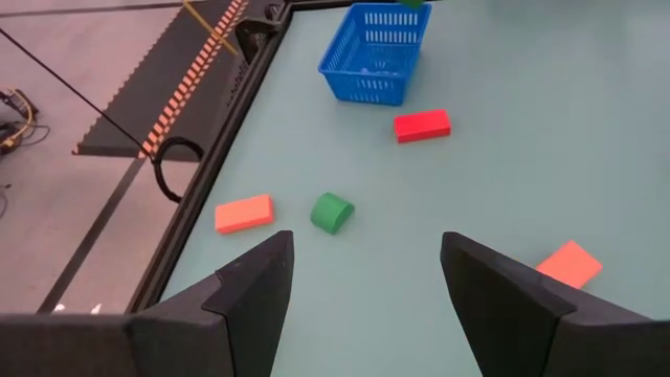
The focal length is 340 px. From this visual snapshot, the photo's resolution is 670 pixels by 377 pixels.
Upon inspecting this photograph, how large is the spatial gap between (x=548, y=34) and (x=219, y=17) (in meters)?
2.279

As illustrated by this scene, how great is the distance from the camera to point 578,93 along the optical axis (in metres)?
0.388

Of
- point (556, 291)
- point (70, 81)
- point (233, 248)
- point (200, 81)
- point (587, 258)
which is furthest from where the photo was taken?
point (70, 81)

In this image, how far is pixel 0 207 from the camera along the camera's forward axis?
1602 millimetres

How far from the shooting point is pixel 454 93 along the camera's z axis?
42.1cm

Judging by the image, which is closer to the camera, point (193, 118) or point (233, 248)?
point (233, 248)

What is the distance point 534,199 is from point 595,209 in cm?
5.1

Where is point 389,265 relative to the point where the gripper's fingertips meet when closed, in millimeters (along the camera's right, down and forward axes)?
(39, 50, 207)

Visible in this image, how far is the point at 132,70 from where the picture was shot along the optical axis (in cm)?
206.9

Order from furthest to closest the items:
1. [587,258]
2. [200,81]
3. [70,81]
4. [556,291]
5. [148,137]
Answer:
[70,81]
[200,81]
[148,137]
[587,258]
[556,291]

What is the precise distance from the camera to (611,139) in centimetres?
34.9

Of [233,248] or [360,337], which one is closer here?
[360,337]

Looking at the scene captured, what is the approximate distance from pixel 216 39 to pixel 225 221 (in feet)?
6.821

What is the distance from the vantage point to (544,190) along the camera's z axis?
1.088 ft

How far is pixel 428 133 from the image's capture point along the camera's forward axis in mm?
385

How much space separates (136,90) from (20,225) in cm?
89.1

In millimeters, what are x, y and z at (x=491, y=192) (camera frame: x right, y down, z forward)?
(155, 0, 341)

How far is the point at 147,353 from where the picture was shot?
3.9 cm

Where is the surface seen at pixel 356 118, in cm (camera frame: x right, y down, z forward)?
(2.4, -9.2, 42.7)

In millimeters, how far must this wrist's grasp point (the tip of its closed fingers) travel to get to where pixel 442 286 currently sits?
216

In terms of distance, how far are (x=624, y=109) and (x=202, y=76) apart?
1953mm

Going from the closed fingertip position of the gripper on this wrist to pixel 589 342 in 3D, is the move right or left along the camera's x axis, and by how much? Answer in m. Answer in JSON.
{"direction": "right", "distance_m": 0.028}

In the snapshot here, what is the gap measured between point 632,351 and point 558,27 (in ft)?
1.776

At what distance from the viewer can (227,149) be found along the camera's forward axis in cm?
43.3

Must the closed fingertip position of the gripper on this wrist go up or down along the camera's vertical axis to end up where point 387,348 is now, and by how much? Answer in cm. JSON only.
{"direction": "down", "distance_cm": 10.9}

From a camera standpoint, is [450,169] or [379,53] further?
[379,53]

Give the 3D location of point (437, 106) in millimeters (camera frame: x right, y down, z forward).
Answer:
(122, -105, 416)
